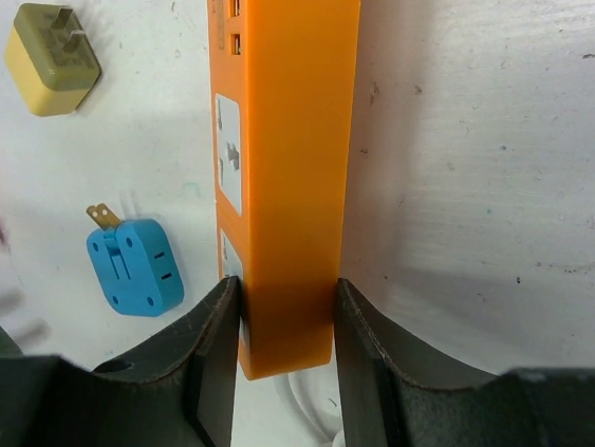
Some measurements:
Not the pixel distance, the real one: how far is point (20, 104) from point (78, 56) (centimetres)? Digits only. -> 10.7
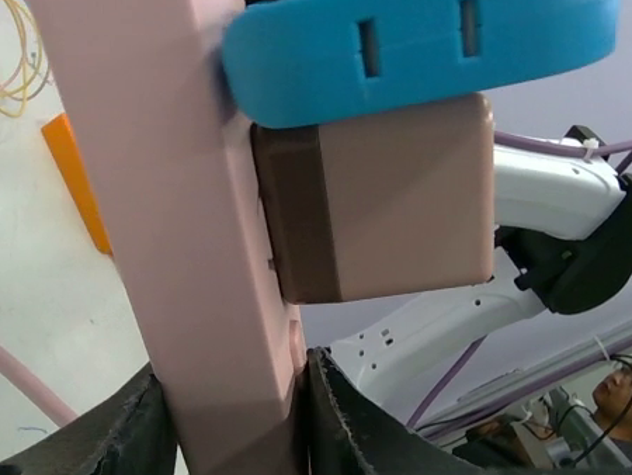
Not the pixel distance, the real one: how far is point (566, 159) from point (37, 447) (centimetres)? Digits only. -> 39.5
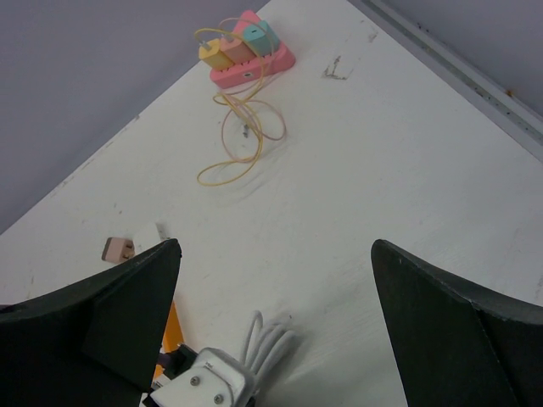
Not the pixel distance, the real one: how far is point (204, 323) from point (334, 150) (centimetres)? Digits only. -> 28.7
